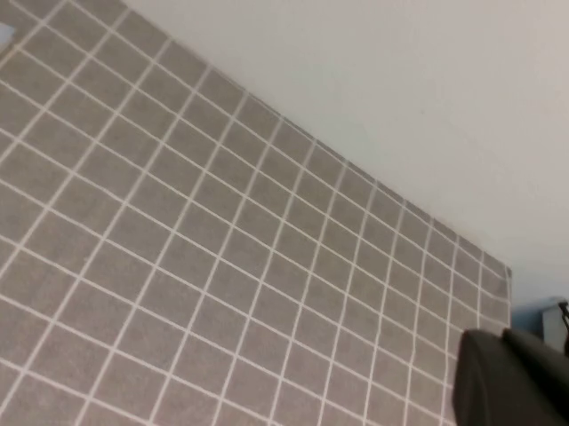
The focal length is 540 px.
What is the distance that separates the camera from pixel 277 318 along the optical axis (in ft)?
1.66

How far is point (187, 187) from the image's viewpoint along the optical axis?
1.657 ft

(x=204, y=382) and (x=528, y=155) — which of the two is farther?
(x=528, y=155)

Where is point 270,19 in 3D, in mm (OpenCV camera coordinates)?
(-12, -199, 525)

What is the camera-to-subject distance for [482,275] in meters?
0.71

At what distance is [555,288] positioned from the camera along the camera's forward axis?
0.77 m

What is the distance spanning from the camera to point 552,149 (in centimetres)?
57.0

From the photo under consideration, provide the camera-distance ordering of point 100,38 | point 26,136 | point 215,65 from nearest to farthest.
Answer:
point 26,136, point 100,38, point 215,65

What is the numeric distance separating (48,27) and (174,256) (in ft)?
0.77

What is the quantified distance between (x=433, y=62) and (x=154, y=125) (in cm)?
27.2

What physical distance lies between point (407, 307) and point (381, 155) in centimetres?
17.8

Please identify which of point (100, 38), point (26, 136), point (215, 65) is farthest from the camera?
point (215, 65)

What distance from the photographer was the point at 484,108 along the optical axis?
1.800 ft

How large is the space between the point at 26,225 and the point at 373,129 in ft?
1.21

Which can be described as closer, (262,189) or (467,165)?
(262,189)

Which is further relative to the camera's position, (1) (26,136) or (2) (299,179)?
(2) (299,179)

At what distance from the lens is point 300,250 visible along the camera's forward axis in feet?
1.81

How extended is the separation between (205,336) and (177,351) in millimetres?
28

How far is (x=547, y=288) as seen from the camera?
76.9 centimetres

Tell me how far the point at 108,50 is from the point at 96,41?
0.041 feet

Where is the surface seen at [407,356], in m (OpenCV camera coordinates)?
(0.133, 0.141, 0.579)

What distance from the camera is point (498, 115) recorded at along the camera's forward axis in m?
0.55

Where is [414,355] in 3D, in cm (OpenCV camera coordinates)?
(14.3, 14.2, 58.6)
